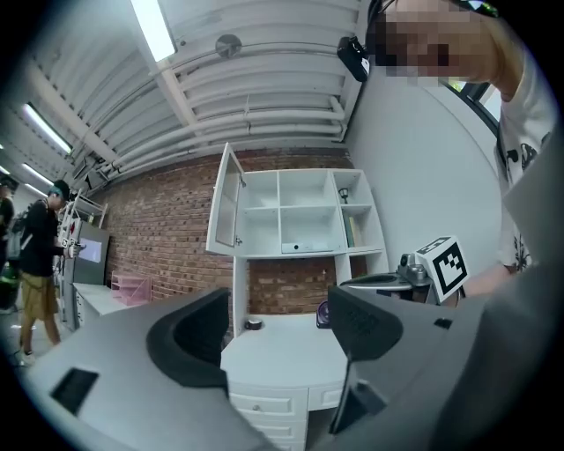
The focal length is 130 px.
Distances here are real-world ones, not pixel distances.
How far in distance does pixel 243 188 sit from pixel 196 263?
2.861ft

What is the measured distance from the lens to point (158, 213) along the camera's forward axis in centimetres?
137.0

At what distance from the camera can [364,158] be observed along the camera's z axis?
1200 millimetres

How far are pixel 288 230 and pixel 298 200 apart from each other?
294 mm

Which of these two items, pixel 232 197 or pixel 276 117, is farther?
pixel 276 117

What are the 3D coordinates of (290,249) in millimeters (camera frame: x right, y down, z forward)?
(53, 166, 821)

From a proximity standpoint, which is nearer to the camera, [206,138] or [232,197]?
[232,197]

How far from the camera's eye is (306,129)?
4.088 feet

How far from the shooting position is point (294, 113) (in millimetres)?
1080

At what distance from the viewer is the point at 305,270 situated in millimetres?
1088

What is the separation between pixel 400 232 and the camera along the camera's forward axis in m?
0.820

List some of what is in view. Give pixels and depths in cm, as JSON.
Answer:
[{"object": "door", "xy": [224, 206], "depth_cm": 70.0}]

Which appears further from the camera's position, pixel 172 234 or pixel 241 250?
pixel 172 234

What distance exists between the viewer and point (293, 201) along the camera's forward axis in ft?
3.920

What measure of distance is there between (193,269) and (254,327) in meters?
0.800

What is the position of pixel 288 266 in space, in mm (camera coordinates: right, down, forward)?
(58, 371, 1106)

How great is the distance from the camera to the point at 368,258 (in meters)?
0.985

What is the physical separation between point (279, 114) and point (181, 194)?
4.799 ft
